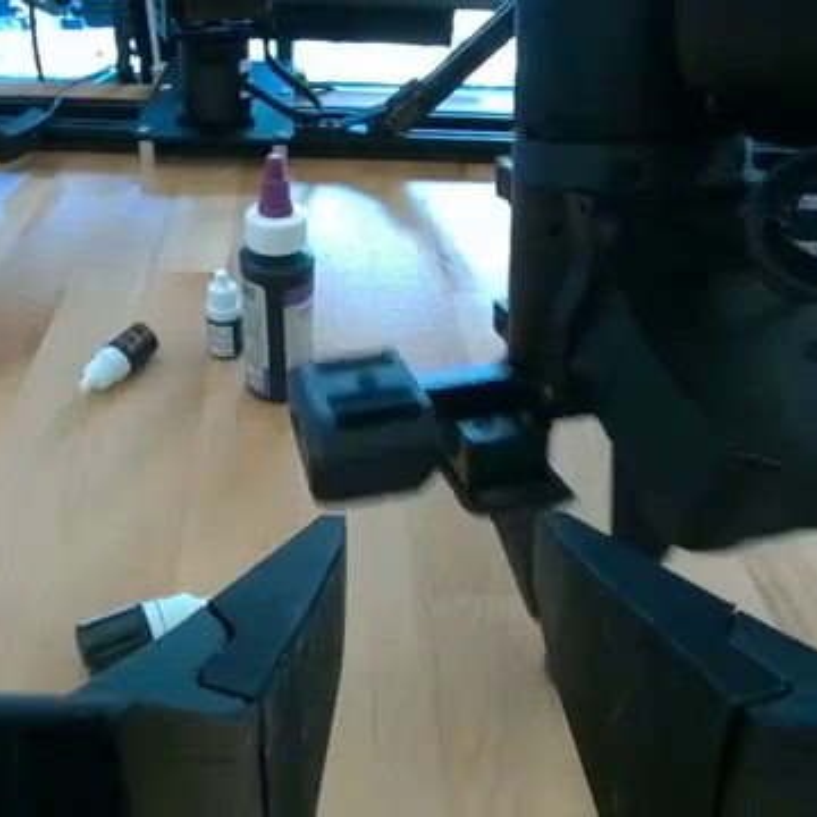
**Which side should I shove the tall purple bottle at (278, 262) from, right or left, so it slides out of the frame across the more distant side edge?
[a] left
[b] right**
a

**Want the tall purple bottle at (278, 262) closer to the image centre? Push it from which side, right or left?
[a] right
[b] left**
b

